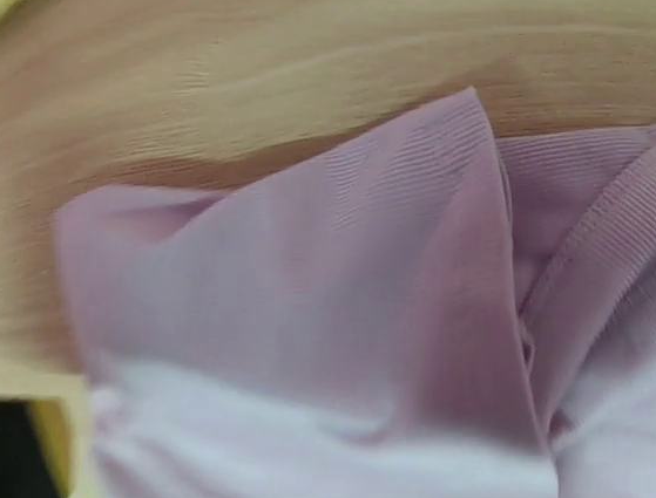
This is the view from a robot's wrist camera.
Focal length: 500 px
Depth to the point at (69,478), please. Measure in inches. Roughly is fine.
Its depth is about 5 inches.
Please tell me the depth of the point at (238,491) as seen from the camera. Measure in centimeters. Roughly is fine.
It's 17 centimeters away.
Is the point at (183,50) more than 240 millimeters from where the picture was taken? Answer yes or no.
No
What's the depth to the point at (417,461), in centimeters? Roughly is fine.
Estimated at 15 centimeters.
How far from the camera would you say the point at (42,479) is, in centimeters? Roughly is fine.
12 centimeters.
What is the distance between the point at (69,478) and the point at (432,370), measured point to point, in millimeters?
Somewhere around 124 millimeters.
